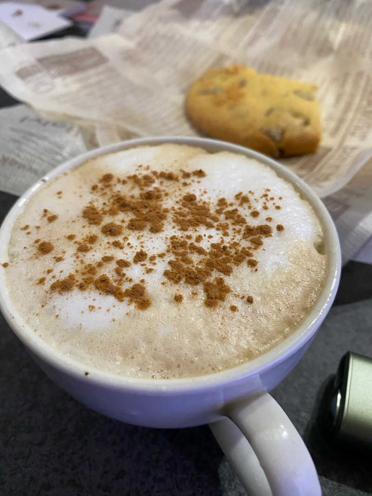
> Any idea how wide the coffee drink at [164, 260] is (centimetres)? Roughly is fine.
Around 9 centimetres, I'd say.
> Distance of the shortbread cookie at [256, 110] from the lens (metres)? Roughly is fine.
It's roughly 0.27 metres from the lens.
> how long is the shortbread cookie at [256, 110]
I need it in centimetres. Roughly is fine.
around 6 centimetres
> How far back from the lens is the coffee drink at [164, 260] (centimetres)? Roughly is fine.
16 centimetres.
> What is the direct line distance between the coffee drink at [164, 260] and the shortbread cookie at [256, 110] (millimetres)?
Roughly 130 millimetres in a straight line.
